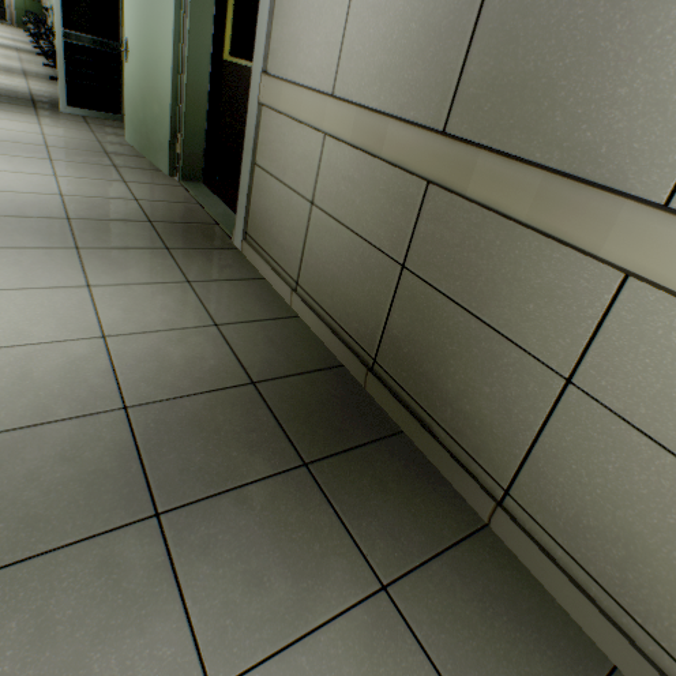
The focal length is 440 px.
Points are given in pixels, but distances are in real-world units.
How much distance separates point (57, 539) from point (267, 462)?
62cm

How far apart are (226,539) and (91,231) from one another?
2.45 meters

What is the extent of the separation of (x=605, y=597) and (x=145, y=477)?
4.77 feet

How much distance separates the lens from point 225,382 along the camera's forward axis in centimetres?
196

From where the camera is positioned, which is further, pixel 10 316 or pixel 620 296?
pixel 10 316

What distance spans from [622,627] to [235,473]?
4.15ft

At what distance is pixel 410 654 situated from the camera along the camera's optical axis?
1182 millimetres

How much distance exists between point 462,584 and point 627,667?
482 millimetres

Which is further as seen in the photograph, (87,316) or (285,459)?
(87,316)

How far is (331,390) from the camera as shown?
206cm

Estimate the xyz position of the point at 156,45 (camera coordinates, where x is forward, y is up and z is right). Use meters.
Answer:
(4.07, 2.73, -1.67)

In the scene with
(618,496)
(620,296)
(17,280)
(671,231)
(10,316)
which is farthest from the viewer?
(17,280)

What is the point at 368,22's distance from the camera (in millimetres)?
1800

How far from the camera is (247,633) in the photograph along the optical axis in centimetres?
117

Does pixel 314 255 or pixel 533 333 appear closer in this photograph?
pixel 533 333

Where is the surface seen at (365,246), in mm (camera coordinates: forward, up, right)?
(2009, 433, 138)

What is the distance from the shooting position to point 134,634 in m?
1.13

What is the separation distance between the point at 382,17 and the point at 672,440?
1.85m

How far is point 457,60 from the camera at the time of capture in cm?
144

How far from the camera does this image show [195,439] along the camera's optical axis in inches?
65.5

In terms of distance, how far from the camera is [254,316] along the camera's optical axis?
2.48 m

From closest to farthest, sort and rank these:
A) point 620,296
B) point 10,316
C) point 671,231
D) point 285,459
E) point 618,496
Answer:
point 671,231 → point 620,296 → point 618,496 → point 285,459 → point 10,316

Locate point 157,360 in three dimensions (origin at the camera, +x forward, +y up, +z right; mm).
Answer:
(2000, -92, -779)
